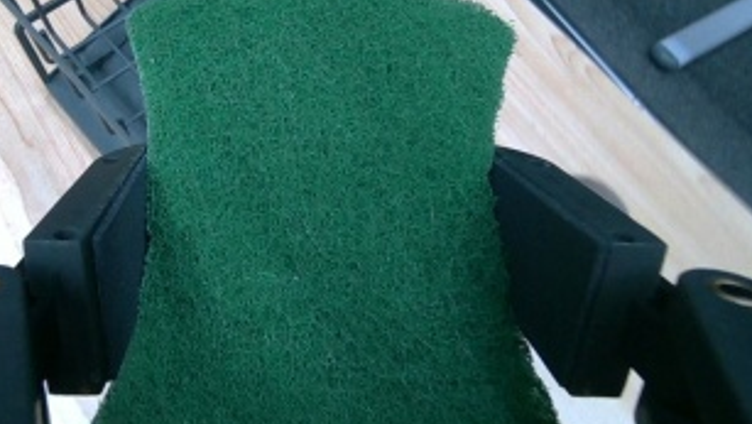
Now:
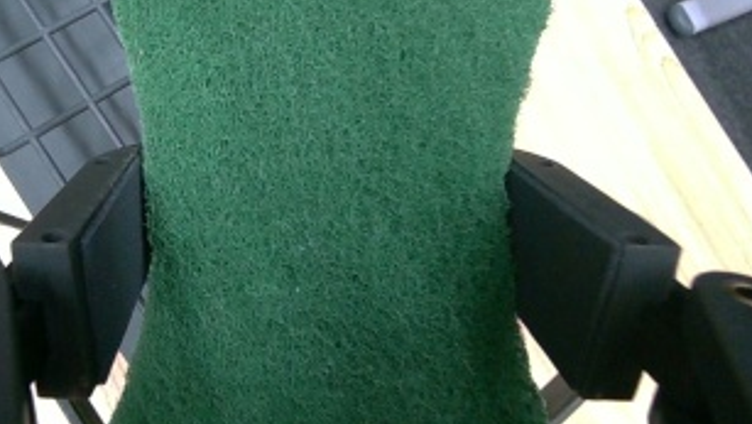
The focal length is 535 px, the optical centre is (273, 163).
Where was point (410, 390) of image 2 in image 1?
moved
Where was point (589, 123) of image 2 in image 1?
[539, 120]
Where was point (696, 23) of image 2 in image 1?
[680, 57]
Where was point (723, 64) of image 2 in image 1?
[718, 89]
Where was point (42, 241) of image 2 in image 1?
on the gripper
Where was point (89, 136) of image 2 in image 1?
hidden
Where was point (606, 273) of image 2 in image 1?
on the gripper
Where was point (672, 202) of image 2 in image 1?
[616, 166]
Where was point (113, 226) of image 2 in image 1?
on the gripper
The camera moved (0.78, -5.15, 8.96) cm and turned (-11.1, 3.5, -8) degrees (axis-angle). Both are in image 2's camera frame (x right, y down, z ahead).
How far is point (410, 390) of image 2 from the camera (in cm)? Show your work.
Match in image 1: it moved, so can't triangulate
Depth by eye: about 7.8 cm
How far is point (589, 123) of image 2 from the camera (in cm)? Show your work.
Match in image 1: (539, 120)
Lens distortion: small
Without the rotation = (539, 120) rotated by (11.1, -3.5, 8) degrees = (517, 52)
Parallax in x = 517 - 589 = -72 px
Pixels from centre = 517 - 273 = 244 px
Depth = (focal length * move right - pixels from centre * move ahead) / parallax = (535 * 0.78 - 244 * 8.96) / (-72) = (417.3 - 2186.24) / (-72) = -1768.94 / (-72) = 24.6 cm
